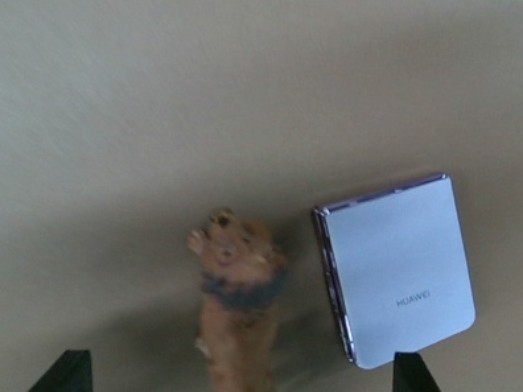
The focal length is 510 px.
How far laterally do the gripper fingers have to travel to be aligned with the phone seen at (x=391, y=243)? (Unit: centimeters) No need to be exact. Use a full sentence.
I need to move sideways to line up with the phone seen at (x=391, y=243), and the move is 7 centimeters to the right.
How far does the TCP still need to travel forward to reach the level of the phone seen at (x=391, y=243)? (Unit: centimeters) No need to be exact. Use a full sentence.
Along the tool axis, the phone seen at (x=391, y=243) sits beyond the tool tip by 10 centimeters.
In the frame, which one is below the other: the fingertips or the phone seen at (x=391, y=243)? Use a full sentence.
The fingertips appear below the phone seen at (x=391, y=243) in the frame.
